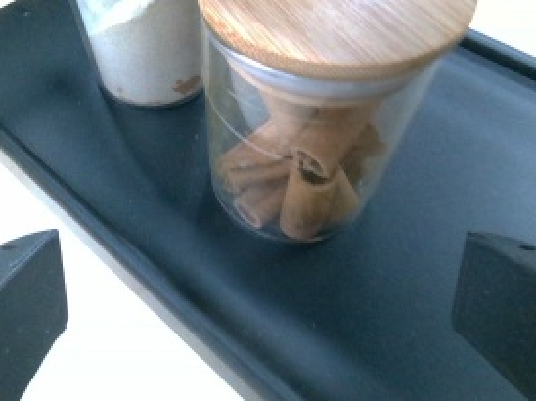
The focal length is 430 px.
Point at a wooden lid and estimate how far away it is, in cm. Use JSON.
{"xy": [347, 32], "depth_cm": 9.3}
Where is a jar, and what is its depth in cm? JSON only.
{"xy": [323, 51], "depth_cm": 9.0}
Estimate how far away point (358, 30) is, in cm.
9.3
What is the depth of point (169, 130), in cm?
19.0
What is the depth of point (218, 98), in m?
0.120
